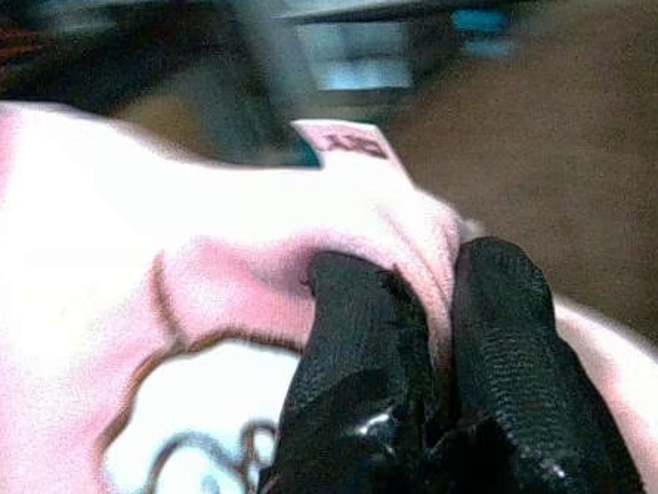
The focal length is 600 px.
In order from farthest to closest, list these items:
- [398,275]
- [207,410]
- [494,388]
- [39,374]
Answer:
[39,374] → [207,410] → [398,275] → [494,388]

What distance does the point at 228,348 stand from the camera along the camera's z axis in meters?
0.118

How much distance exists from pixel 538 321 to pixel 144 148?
12.4cm

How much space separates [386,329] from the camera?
0.237ft

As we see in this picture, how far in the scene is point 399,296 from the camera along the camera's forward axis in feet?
0.262

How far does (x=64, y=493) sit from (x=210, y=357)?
0.053 m

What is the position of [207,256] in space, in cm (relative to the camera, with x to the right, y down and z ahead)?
(-2.4, 0.2, 12.3)

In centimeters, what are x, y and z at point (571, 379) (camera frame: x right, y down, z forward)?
(2.6, 1.4, 6.5)

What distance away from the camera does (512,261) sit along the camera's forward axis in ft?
0.284

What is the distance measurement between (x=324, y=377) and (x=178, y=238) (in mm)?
70

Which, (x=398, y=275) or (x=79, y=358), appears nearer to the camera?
(x=398, y=275)

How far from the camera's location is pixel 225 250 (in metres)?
0.120

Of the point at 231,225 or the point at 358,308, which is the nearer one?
the point at 358,308

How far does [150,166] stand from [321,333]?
96mm

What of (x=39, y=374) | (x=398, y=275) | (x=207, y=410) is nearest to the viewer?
(x=398, y=275)

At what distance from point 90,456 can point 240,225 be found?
0.062m

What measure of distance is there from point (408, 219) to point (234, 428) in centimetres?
5.2

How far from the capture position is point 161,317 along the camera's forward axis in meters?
0.129

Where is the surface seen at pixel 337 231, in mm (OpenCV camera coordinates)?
(2, -3, 97)

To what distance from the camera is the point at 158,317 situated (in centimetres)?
12.9

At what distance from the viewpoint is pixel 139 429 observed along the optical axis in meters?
0.128

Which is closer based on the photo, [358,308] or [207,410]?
[358,308]

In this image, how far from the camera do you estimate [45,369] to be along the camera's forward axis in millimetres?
149
